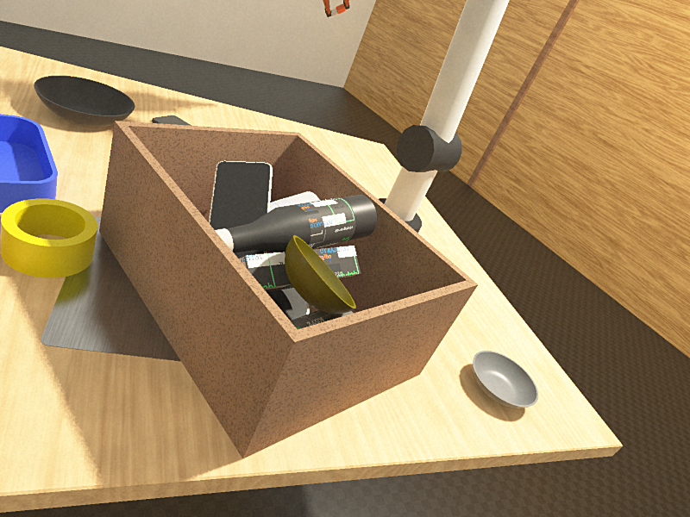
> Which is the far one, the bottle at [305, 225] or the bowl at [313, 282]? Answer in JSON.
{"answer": "bottle"}
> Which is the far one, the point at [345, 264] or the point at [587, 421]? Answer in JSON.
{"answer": "point at [587, 421]"}
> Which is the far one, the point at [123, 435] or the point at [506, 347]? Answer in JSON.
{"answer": "point at [506, 347]"}
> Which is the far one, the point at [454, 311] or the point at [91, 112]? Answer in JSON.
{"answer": "point at [91, 112]"}
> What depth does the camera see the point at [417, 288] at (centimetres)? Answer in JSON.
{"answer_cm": 69.4}
